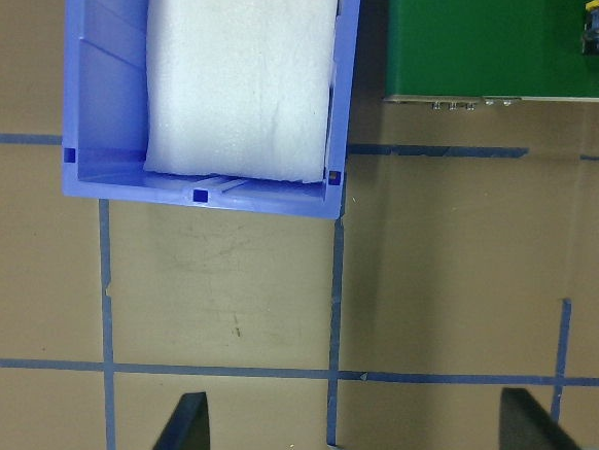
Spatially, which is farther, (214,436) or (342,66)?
(214,436)

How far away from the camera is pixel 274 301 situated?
0.503m

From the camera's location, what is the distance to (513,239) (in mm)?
485

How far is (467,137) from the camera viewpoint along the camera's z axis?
0.463 meters

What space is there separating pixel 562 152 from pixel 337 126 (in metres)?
0.259

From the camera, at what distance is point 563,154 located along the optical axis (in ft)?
1.526

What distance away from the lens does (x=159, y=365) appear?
52.1 cm

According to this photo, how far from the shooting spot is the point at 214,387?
522 mm

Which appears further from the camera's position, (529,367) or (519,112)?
(529,367)

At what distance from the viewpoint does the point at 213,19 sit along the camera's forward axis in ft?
1.398

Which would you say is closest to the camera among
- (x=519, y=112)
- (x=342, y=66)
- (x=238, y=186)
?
(x=342, y=66)

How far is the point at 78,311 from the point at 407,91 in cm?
39.8

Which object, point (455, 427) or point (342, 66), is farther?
point (455, 427)

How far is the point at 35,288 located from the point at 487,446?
1.693 feet

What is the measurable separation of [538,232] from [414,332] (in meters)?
0.164

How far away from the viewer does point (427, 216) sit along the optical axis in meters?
0.480

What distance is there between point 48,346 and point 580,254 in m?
0.571

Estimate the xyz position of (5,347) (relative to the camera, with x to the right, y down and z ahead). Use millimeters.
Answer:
(-316, 132, 527)

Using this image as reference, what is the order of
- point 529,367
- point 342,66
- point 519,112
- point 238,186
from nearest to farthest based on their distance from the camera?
point 342,66 → point 238,186 → point 519,112 → point 529,367

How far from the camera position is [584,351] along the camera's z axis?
1.650 ft

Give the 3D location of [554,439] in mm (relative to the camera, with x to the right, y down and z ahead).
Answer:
(61, 51, 112)

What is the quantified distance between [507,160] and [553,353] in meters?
0.217

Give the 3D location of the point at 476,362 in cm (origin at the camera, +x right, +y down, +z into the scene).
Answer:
(18.9, 14.8, 50.7)
